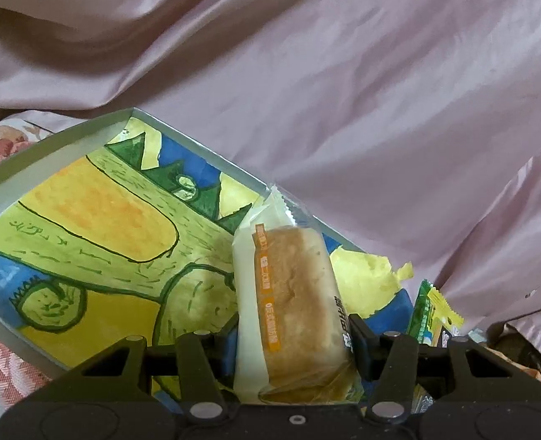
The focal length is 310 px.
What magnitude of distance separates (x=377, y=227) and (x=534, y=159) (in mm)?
362

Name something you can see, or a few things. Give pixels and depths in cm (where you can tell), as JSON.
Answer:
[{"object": "shallow grey box", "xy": [45, 144], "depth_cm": 17.2}, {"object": "clear-wrapped golden cake slice", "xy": [294, 304]}]

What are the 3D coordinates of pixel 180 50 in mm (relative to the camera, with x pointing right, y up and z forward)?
(-112, 207, 326)

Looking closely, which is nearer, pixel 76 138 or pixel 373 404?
pixel 373 404

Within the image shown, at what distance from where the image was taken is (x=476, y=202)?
1.451ft

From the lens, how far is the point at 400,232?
479mm

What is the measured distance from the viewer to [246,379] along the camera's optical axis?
11.0 centimetres

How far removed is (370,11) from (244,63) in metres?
0.19

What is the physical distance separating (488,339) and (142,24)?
0.98m

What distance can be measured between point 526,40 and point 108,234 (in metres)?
0.52

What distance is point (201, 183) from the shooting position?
30.3cm

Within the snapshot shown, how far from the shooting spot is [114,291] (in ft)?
0.54

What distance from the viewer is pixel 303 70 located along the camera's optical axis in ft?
1.22

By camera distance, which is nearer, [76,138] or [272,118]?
[76,138]

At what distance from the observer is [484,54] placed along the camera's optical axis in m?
0.29

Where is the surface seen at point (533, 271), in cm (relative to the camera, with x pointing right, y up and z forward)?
(50.1, -8.8, 42.8)

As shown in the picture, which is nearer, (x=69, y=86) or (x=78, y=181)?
(x=78, y=181)

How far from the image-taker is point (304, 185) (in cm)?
42.4
